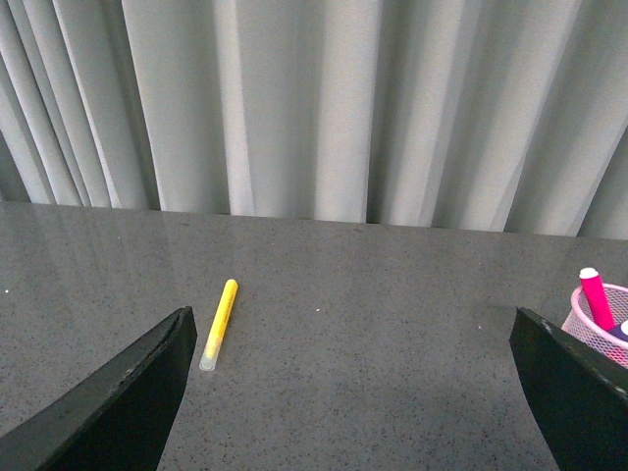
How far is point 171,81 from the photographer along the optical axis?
559 millimetres

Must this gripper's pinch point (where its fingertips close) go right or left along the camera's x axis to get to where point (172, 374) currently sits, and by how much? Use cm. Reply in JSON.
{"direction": "left", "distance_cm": 4.0}

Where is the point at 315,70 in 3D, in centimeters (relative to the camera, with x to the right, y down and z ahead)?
(0.2, -24.6, 56.2)

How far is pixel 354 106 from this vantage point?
0.560m

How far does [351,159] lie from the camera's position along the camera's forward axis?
604 millimetres

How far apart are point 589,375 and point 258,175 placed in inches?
23.07

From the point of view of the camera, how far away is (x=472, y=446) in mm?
335

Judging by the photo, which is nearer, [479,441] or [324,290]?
[479,441]

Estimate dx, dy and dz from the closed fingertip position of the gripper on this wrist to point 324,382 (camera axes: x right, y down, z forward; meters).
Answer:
(0.001, 0.118, 0.285)

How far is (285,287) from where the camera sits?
20.13 inches

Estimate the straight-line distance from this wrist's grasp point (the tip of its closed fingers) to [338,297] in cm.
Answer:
40.0

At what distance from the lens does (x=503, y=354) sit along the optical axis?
42.8 centimetres

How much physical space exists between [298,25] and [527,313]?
541mm

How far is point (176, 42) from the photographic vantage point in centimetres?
53.6

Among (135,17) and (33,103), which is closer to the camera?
(135,17)

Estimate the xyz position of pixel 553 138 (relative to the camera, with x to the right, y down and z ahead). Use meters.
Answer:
(0.379, -0.161, 0.612)

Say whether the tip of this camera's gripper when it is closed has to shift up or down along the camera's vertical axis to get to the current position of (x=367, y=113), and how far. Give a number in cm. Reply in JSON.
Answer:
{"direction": "up", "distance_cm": 20.5}

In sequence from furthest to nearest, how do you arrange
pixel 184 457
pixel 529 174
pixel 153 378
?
pixel 529 174 > pixel 184 457 > pixel 153 378

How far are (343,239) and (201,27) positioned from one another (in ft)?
1.208

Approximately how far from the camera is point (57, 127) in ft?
1.937

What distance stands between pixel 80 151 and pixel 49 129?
56mm

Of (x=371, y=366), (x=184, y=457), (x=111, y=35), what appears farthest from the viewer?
(x=111, y=35)

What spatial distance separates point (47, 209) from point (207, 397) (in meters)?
0.513

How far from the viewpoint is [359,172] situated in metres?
0.617

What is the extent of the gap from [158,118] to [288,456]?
487 mm

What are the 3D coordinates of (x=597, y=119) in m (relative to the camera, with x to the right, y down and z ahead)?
(0.408, -0.176, 0.559)

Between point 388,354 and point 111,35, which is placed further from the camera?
point 111,35
